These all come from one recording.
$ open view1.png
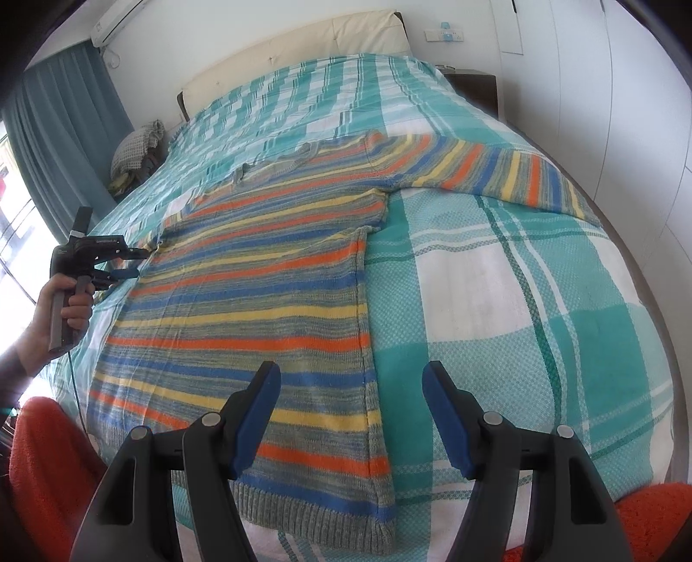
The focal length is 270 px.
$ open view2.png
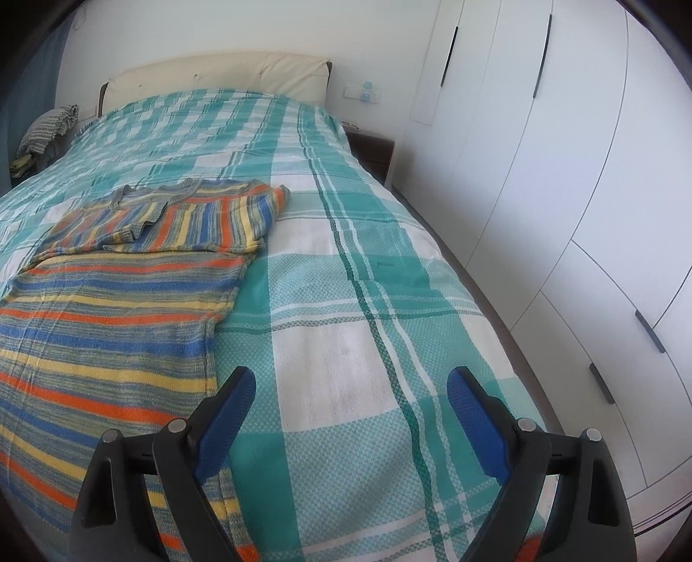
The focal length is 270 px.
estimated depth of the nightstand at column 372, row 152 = 140.7 cm
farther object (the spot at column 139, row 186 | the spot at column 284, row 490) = the spot at column 139, row 186
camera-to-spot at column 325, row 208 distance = 34.2 cm
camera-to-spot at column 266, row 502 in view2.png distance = 10.4 cm
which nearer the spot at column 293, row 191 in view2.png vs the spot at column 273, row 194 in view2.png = the spot at column 273, row 194 in view2.png
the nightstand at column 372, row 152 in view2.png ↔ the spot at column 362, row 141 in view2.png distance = 9.6 cm
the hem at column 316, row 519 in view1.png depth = 11.5 cm
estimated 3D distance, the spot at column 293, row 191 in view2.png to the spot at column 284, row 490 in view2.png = 37.3 cm
